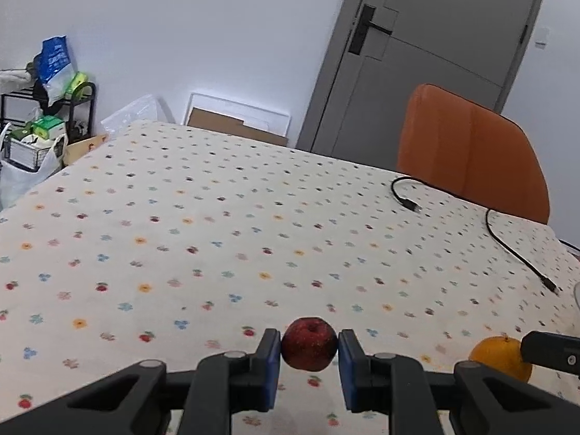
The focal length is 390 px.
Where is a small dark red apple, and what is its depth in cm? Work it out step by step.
Pixel: (311, 341)
Endpoints: (309, 317), (309, 371)
Apparent size = 371 - 317 = 54 px
Real size ~ 2.1 cm
Distance = focal length * real size / apparent size = 390 * 2.1 / 54 = 15.2 cm
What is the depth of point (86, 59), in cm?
145.3
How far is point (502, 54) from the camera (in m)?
1.54
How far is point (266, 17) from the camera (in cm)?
145.5
